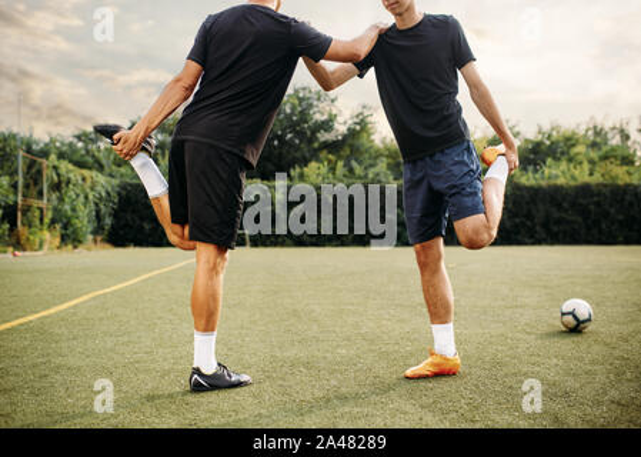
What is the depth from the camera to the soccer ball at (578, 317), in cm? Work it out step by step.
Edges: (559, 315), (593, 315)
Physical span parallel to the image plane ≈ 28.0 cm
Span in the image = 593 − 559 = 34 px
Focal length ≈ 500 px
Depth = focal length × physical span ÷ span in the image = 500 × 28.0 ÷ 34 = 411.8 cm
